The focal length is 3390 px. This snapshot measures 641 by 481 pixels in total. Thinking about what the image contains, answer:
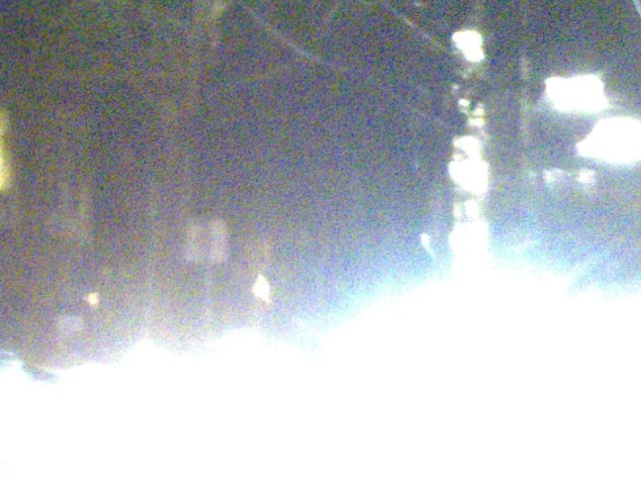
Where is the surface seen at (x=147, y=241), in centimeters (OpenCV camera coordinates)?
(-285, 3, 5646)

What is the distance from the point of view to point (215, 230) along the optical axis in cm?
5600

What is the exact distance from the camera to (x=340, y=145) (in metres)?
73.5

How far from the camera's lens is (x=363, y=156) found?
243 feet

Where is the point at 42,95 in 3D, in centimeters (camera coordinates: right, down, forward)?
(-392, -203, 4818)

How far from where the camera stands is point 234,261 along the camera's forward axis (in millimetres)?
58327

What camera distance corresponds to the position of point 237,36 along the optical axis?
181 ft

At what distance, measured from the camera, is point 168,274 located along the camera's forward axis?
56.3m

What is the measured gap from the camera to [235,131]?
5574cm

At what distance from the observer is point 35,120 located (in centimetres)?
4842

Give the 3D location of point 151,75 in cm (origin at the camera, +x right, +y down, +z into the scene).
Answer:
(-236, -229, 4779)

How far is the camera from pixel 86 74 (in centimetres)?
4776
